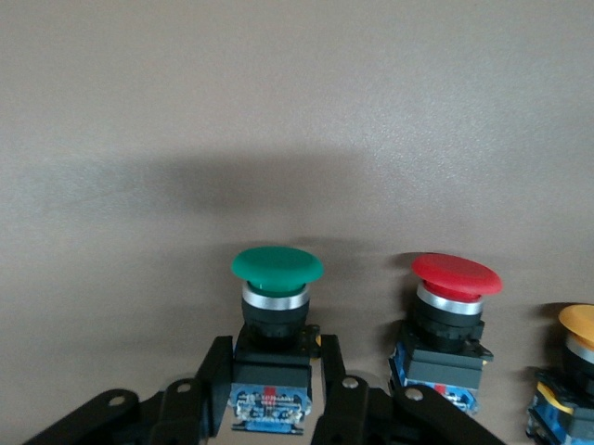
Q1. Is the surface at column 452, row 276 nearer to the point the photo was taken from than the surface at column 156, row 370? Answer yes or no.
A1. yes

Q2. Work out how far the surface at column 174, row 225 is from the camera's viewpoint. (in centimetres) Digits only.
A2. 18.6

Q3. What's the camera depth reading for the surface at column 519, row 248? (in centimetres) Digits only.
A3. 17.5

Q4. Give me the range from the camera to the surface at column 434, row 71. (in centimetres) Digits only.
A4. 16.5

